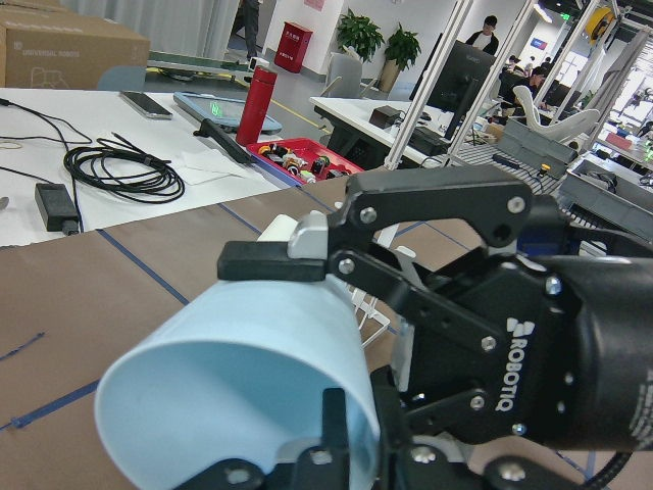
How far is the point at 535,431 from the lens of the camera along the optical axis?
7.16 inches

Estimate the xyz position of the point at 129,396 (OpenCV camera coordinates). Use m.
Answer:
(-0.066, 0.049, 0.156)

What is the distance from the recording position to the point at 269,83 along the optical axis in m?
1.295

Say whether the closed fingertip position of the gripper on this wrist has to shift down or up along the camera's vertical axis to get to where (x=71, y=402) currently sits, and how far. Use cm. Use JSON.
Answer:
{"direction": "down", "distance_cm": 9.0}

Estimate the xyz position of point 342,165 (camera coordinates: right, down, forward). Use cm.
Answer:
(4.0, -24.7, 144.2)

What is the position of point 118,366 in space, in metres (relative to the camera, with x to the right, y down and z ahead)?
(-0.066, 0.038, 0.149)

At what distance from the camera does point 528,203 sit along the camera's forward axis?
0.526ft

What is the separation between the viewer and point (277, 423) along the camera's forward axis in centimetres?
18.5

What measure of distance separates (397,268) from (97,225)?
30.29 inches

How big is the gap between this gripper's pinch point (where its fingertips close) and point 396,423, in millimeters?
29

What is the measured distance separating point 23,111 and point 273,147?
59.6cm

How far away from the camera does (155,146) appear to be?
115.2 cm

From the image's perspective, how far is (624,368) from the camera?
15.3 cm

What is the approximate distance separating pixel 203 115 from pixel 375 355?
97.2 cm

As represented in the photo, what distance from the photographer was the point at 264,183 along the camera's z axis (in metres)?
1.208

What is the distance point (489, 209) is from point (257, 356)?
109mm

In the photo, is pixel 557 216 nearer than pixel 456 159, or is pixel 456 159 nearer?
pixel 557 216

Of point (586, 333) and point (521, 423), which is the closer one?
point (586, 333)

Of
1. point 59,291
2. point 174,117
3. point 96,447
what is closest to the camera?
point 96,447

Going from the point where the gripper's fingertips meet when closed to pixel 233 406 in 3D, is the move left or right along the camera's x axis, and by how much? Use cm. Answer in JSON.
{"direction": "left", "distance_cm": 5.0}

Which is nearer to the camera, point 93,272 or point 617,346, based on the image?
point 617,346

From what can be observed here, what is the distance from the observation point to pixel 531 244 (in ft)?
0.739

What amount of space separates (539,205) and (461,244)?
0.956 m

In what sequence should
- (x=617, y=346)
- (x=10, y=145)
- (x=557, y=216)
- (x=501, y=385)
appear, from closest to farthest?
(x=617, y=346), (x=501, y=385), (x=557, y=216), (x=10, y=145)

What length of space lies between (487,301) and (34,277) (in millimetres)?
564

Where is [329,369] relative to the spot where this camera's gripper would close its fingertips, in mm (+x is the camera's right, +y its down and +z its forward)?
(-12, -23, -27)

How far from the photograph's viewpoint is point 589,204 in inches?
69.29
